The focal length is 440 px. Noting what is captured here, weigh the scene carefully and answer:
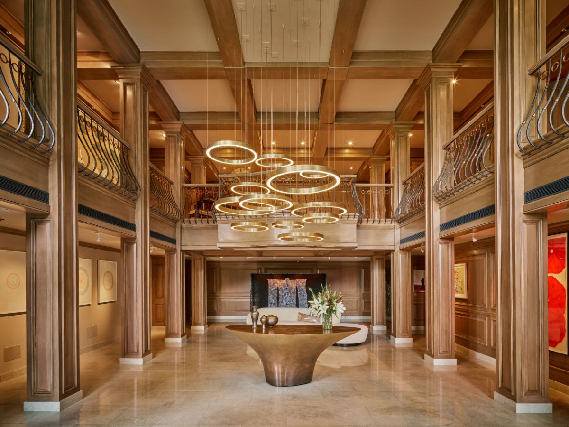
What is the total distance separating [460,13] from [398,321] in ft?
22.7

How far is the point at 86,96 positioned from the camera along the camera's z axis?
966cm

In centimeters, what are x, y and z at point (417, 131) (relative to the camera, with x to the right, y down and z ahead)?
(384, -237, 1255)

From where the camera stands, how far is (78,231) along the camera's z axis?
219 inches

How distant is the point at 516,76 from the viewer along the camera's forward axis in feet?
17.0

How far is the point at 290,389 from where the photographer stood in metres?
6.28

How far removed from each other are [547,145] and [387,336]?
8.47 meters

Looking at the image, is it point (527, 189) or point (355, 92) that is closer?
point (527, 189)

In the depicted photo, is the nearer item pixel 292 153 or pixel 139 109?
pixel 139 109

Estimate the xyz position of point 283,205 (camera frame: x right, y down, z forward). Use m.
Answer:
(-0.02, -0.13, 7.17)

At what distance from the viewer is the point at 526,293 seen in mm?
5074

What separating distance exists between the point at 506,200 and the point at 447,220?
2100mm

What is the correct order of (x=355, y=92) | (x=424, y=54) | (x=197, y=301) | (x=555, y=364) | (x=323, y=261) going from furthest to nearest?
(x=323, y=261), (x=197, y=301), (x=355, y=92), (x=424, y=54), (x=555, y=364)

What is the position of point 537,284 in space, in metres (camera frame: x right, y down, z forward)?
(2.95, 0.83, 5.09)

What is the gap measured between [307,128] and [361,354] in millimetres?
6099

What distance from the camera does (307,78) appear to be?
28.6 feet

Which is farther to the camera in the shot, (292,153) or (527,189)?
(292,153)

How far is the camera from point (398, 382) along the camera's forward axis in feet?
22.3

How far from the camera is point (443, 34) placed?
7543mm

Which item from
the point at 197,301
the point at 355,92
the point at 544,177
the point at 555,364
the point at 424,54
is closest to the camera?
the point at 544,177

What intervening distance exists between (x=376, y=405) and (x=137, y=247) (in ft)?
16.1

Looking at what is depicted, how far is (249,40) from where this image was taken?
770 cm

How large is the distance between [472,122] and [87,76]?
6956mm
